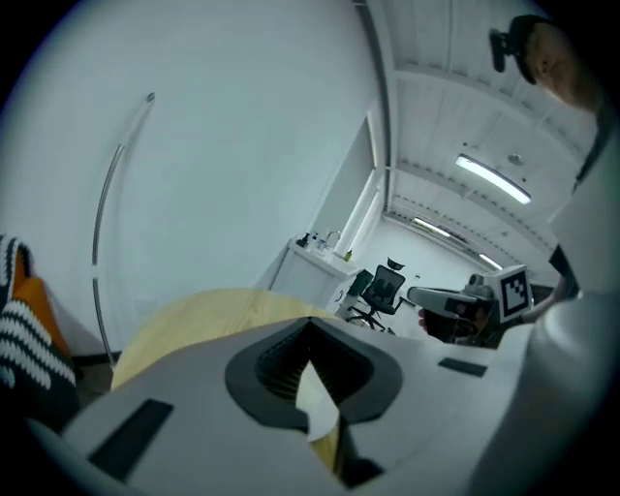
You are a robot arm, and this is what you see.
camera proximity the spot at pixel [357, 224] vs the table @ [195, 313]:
table @ [195, 313]
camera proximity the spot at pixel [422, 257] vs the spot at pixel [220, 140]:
spot at pixel [220, 140]
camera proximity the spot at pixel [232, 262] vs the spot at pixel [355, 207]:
spot at pixel [232, 262]
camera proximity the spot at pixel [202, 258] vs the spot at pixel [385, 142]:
spot at pixel [202, 258]
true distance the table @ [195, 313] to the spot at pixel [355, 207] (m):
2.6
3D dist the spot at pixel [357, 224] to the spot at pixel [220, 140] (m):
2.7
